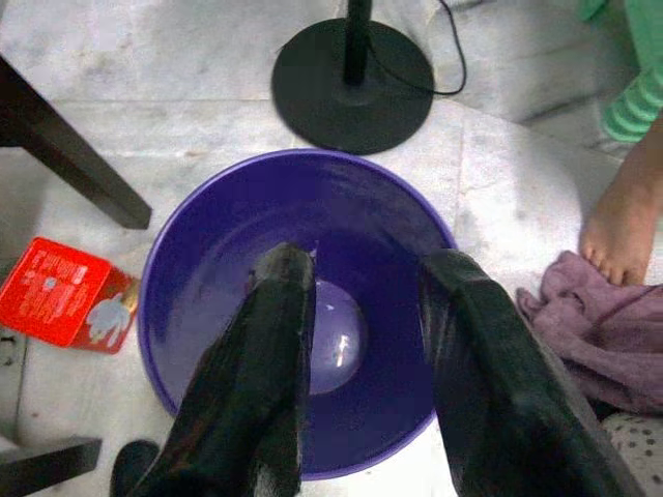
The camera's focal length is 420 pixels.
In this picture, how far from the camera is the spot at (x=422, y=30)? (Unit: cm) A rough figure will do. Roughly 79 cm.
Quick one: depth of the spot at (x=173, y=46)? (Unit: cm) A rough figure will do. The spot at (x=173, y=46) sits about 76 cm away.
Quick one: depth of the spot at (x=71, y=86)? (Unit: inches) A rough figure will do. About 29 in.
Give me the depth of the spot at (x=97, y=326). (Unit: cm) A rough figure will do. It's 54 cm away.
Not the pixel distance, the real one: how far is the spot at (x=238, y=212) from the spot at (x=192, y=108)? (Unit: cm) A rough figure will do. It's about 40 cm.
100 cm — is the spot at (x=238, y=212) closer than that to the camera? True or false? True.
